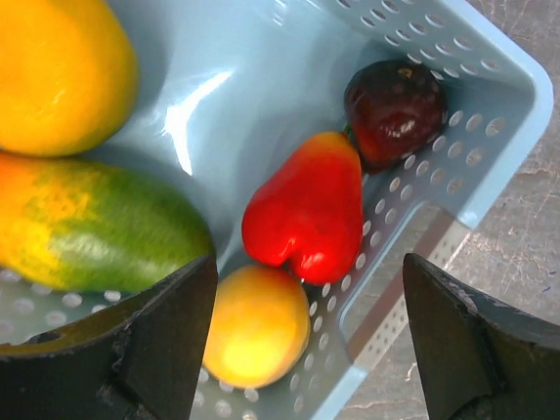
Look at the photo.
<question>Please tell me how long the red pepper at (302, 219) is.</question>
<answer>about 7.4cm</answer>
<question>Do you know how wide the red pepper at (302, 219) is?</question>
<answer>about 5.3cm</answer>
